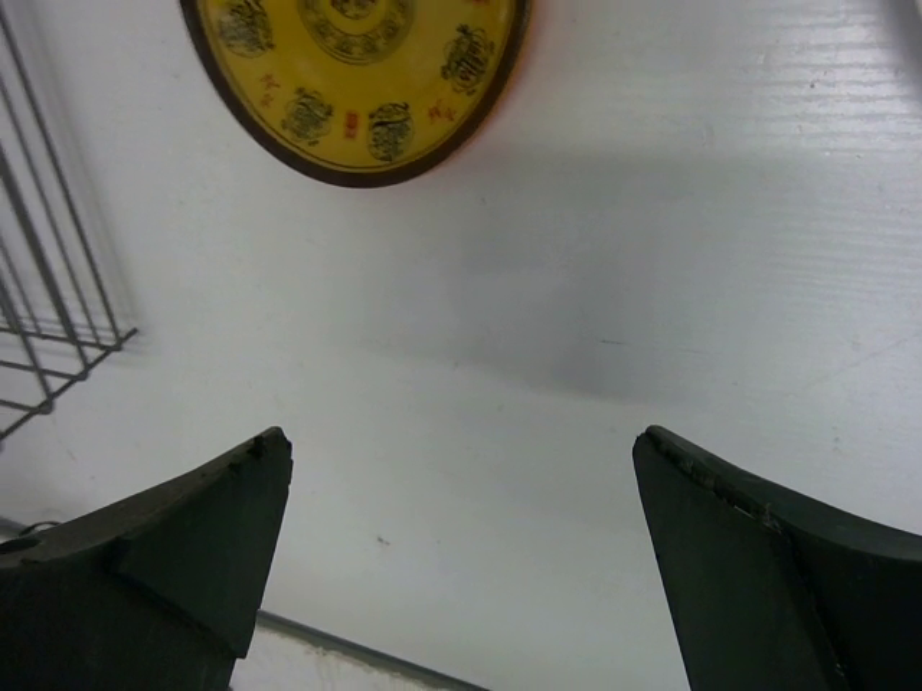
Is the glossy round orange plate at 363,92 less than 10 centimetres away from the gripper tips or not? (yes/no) No.
